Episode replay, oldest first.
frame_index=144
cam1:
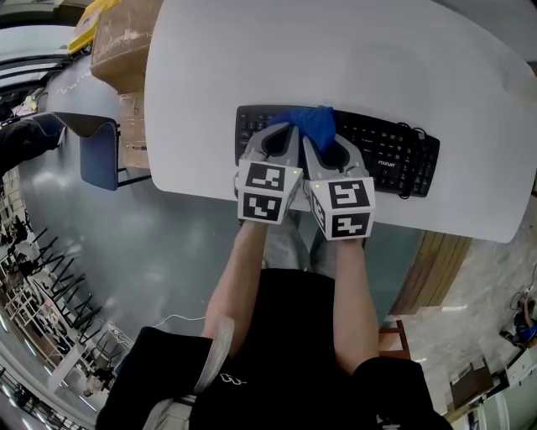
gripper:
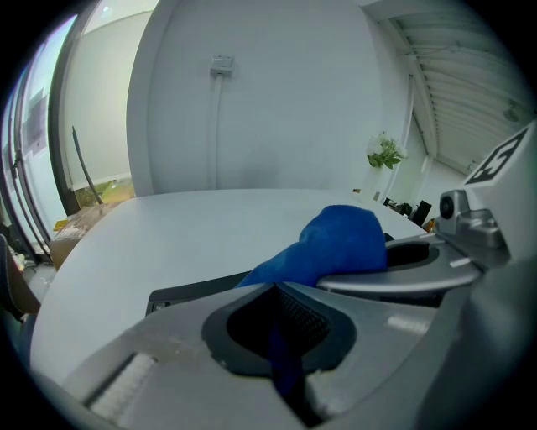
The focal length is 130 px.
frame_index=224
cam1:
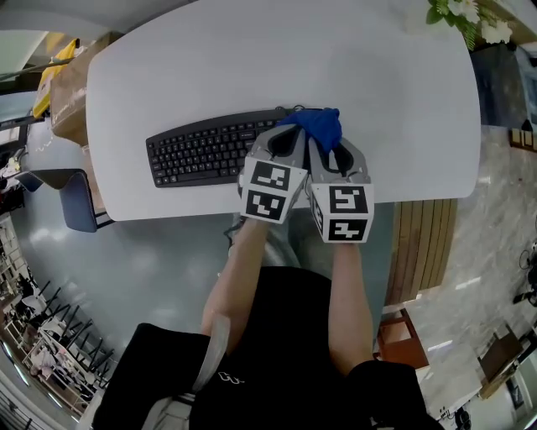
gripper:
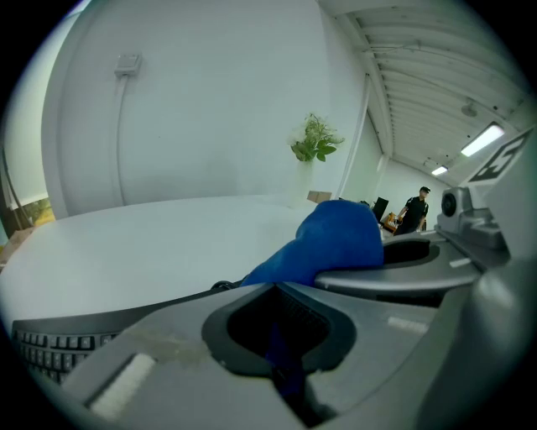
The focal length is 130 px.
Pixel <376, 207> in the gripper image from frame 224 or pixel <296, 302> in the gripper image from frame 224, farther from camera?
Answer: Pixel <376, 207> in the gripper image from frame 224.
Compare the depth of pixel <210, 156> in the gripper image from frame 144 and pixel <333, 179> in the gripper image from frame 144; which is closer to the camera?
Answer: Pixel <210, 156> in the gripper image from frame 144.
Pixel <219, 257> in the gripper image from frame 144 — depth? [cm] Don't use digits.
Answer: Eighteen centimetres.
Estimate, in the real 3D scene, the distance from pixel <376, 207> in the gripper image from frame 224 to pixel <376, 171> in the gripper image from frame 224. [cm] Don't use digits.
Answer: One hundred five centimetres.
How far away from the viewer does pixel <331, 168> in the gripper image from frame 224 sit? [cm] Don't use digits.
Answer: One hundred fourteen centimetres.
